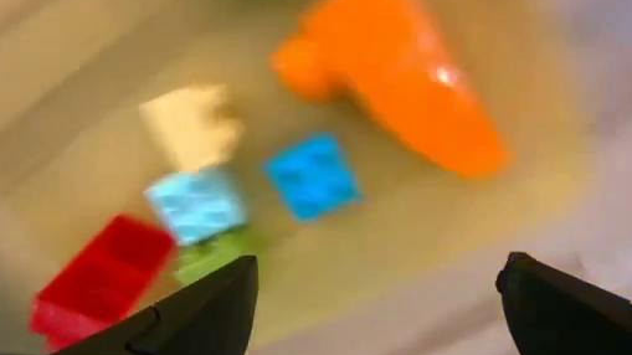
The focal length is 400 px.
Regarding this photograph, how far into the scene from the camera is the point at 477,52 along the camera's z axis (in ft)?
0.612

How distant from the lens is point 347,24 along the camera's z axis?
0.503 ft

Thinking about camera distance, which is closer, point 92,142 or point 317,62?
point 317,62

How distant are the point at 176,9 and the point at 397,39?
3.86 inches

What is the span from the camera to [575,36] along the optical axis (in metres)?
0.184

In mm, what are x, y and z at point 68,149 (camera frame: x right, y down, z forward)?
(-119, -13, 202)

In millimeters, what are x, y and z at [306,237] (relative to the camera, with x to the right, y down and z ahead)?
(-5, 32, 216)

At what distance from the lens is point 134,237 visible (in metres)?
0.200

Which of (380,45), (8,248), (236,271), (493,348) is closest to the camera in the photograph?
(236,271)

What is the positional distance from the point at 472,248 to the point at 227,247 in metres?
0.132

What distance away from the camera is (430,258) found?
8.63 inches

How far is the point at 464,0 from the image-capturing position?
18.0 cm

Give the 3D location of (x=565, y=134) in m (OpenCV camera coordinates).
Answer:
(0.127, -0.022, 0.198)

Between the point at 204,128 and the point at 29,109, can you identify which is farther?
the point at 29,109

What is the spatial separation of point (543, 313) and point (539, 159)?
0.144m

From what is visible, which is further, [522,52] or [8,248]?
[8,248]

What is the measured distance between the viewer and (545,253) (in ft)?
0.716

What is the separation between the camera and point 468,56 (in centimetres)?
18.7

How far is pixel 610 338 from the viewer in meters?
0.063

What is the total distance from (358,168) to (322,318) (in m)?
0.093

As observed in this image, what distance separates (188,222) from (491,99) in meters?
0.155

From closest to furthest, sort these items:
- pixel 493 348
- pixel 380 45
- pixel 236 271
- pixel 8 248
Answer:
pixel 236 271, pixel 380 45, pixel 8 248, pixel 493 348

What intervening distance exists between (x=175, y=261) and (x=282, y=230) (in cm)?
6.0
